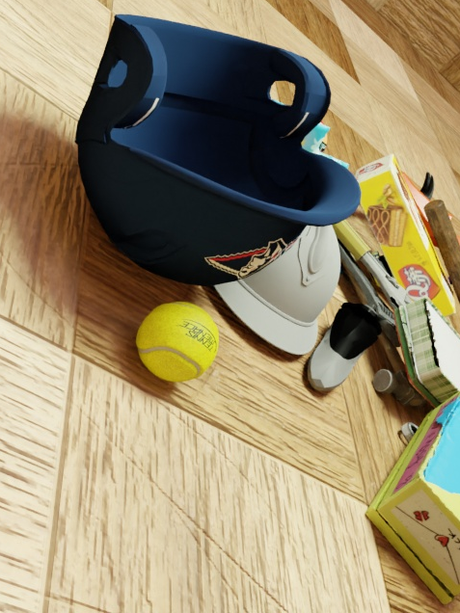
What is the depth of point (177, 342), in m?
0.695
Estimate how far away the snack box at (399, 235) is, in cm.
126.7
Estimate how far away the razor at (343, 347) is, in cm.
97.7
